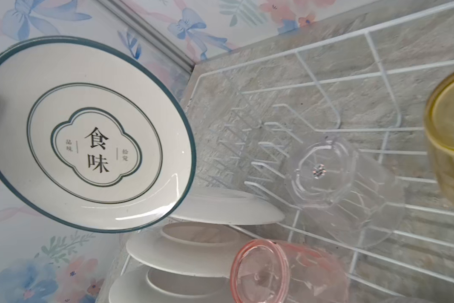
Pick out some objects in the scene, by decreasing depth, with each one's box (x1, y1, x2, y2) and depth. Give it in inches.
white plate: [126, 222, 250, 277]; 12.1 in
white plate: [172, 186, 284, 225]; 12.0 in
clear glass cup: [285, 134, 404, 248]; 9.0 in

